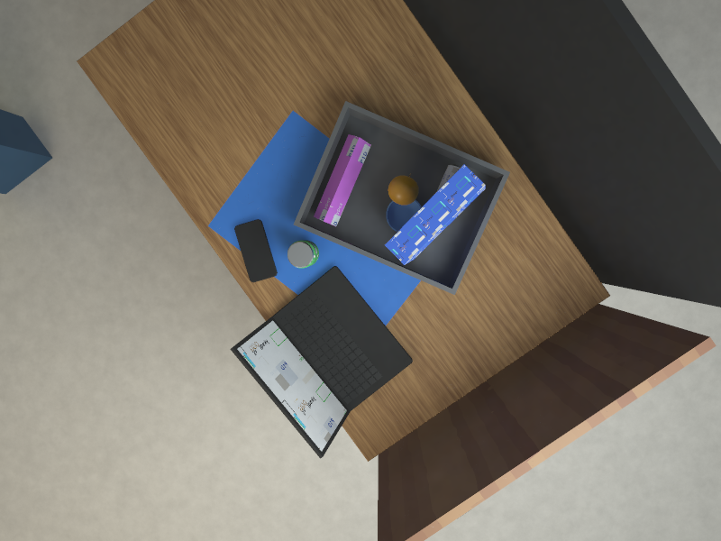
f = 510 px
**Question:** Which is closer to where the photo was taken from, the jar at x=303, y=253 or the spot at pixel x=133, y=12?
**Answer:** Looks like the jar at x=303, y=253.

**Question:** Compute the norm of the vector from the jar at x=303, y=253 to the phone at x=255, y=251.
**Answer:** That's roughly 0.16 m.

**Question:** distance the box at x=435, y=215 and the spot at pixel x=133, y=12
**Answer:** Just about 1.85 m.

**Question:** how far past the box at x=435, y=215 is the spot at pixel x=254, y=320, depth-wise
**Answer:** By about 1.20 m.

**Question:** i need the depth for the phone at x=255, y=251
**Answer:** 1.24 m from the camera.

